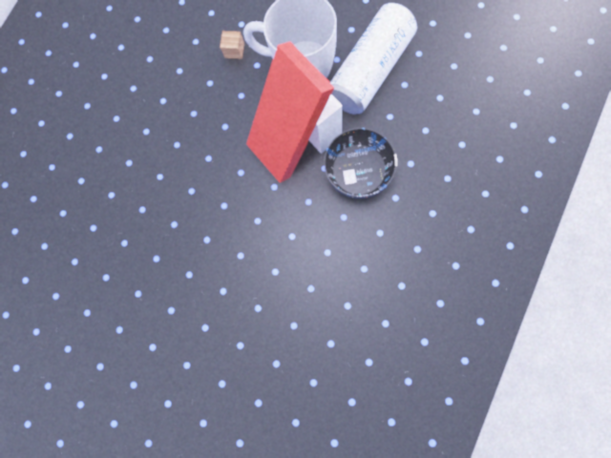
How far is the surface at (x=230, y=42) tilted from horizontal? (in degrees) 1 degree.
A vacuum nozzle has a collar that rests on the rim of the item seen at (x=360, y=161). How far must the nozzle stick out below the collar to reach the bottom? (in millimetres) 28 millimetres.
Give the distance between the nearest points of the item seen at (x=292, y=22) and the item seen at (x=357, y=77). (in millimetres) 13 millimetres.
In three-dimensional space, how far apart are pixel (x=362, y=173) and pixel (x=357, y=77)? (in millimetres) 113 millimetres.
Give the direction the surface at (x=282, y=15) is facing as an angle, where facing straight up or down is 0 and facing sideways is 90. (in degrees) 88 degrees.
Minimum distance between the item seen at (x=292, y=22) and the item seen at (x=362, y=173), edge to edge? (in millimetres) 80 millimetres.
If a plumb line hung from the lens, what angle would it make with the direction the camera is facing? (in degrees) 12 degrees.
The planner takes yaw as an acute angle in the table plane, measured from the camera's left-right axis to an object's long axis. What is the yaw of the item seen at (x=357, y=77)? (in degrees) 57 degrees.
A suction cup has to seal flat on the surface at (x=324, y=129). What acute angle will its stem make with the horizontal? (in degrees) 0 degrees.
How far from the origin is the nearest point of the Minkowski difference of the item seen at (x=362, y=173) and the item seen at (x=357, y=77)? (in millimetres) 25 millimetres.
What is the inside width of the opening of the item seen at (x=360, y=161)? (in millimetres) 83 millimetres.
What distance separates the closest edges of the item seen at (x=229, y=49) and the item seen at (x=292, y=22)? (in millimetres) 20 millimetres.
